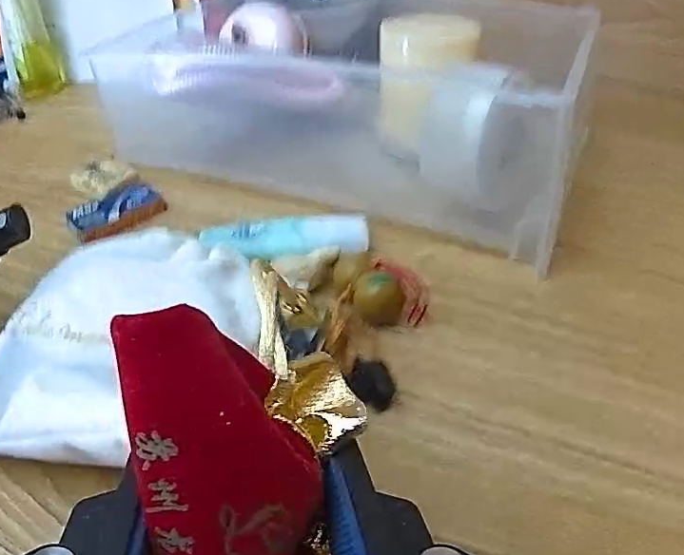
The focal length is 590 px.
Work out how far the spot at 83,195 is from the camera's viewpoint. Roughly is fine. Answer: Close to 31cm.
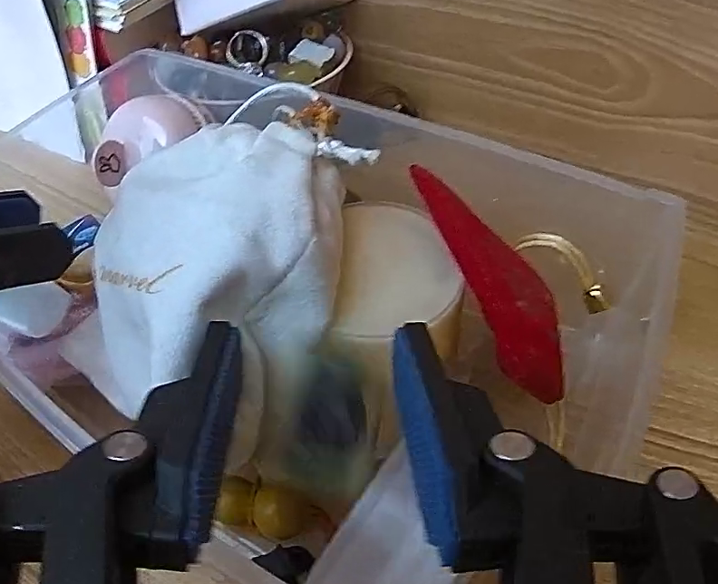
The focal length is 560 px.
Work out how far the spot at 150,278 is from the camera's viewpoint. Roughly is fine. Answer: Close to 13cm.
